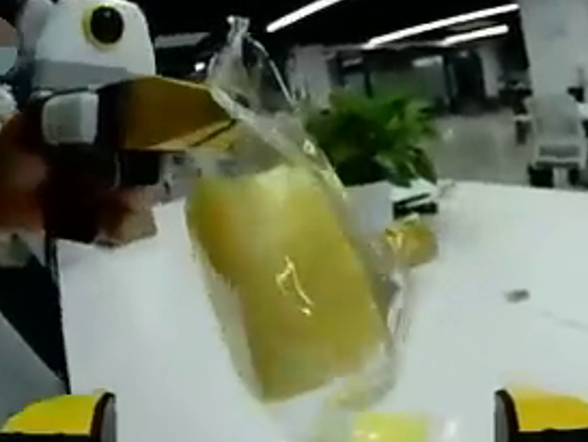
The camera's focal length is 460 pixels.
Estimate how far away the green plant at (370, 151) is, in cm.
95.3
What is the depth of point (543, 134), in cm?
307.3
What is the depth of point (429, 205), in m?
1.095
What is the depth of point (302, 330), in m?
0.120
